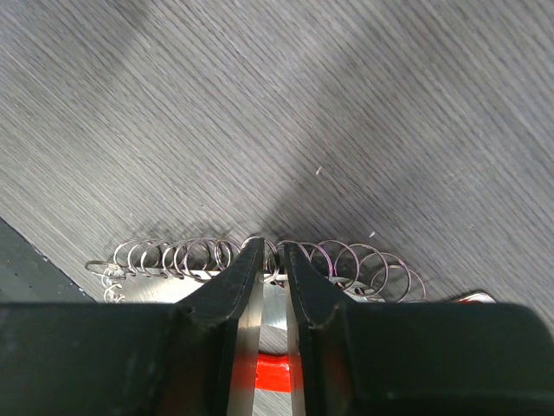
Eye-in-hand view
The nearer to the camera, of point (212, 347) and point (289, 14), is point (212, 347).
Depth-wise, of point (151, 117) and point (241, 256), the nearer is point (241, 256).
The distance between the lens and point (21, 284) is 9.2 inches.
From point (231, 15) to point (212, 347) it is 4.4 inches.
Looking through the camera, point (296, 160) is about 5.3 inches away.
